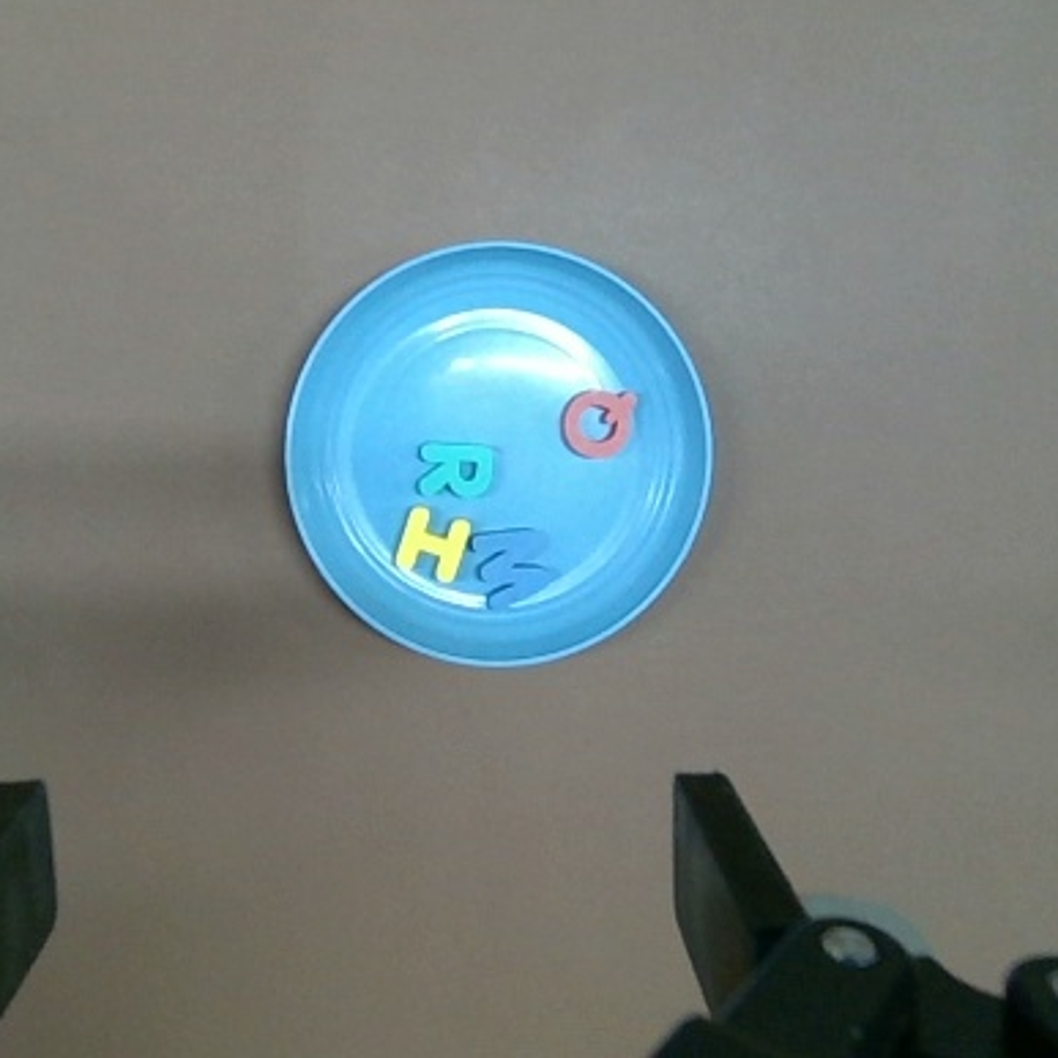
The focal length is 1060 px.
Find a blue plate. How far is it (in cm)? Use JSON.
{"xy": [498, 444], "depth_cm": 50.7}
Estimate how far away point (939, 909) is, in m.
0.529
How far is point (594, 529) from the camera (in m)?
0.508
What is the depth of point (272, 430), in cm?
50.9
